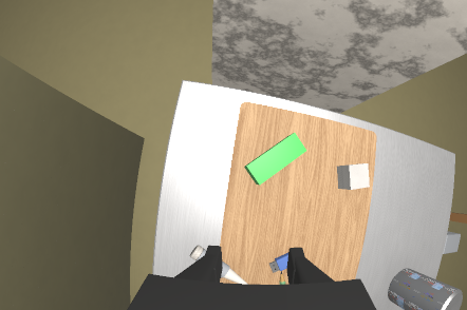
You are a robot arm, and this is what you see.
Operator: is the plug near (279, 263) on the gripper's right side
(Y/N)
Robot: Y
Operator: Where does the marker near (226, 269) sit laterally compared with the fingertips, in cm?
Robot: Roughly 3.4 centimeters left.
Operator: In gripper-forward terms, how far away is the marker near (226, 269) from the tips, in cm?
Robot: 8.7 centimeters ahead.
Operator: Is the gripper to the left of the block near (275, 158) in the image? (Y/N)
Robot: Y
